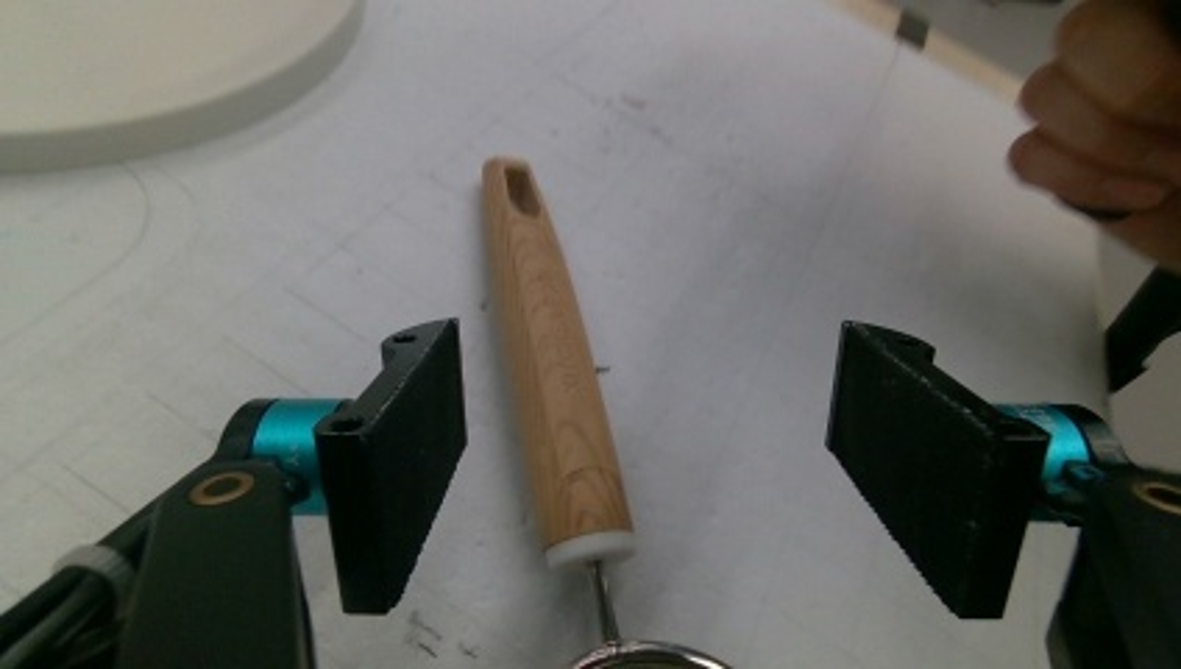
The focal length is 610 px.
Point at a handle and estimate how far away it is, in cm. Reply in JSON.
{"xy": [558, 377], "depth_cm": 14.1}
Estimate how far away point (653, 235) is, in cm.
20.4
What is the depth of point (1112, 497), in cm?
6.2
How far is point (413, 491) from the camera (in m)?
0.08
